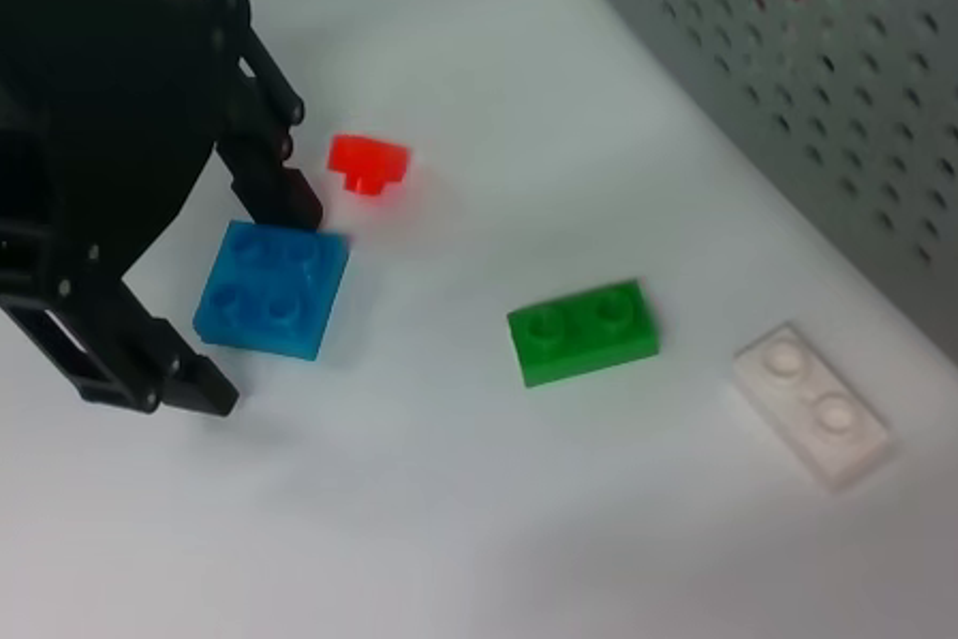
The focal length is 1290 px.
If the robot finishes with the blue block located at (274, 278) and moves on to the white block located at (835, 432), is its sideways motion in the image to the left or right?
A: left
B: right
B: right
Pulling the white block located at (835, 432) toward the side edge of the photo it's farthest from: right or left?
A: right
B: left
B: left
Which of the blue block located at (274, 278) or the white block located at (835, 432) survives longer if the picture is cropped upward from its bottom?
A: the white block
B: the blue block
B: the blue block
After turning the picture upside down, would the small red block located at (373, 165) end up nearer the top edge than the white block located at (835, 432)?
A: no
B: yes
A: no
